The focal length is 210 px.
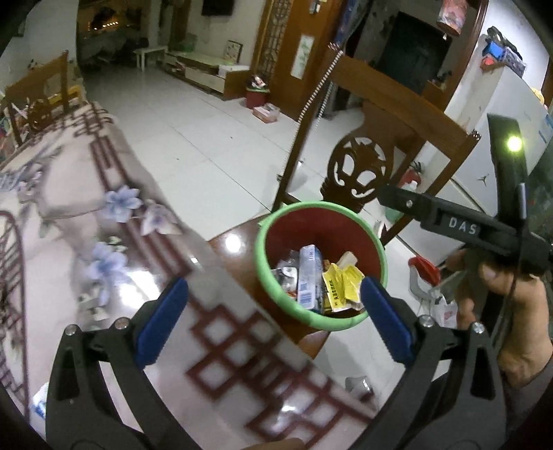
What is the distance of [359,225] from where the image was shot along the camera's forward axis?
1.314 ft

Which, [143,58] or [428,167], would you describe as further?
[143,58]

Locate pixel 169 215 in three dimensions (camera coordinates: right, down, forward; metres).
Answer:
(-0.130, -0.002, 0.239)

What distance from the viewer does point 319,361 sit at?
767mm

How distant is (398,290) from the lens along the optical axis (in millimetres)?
1081

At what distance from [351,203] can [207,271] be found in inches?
17.55

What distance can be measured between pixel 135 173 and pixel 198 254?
0.17m

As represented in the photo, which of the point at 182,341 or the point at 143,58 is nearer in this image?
the point at 182,341

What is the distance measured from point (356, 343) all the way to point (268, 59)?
2560 mm

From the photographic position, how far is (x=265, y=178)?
1431 mm

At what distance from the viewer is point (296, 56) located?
65.52 inches

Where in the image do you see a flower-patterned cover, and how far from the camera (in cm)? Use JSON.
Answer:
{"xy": [104, 242], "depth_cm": 18.6}

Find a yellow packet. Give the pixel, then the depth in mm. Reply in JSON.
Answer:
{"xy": [340, 286], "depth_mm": 369}

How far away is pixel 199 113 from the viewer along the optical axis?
6.070 feet

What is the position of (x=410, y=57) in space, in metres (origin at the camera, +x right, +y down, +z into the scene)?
(2.140, -2.520, 2.126)

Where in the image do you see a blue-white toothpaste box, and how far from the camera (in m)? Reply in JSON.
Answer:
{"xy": [309, 277], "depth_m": 0.400}

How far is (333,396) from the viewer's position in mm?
140

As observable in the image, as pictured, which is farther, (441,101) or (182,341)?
(441,101)

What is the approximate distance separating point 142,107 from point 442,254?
10.217 feet

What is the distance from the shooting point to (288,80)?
1.86m
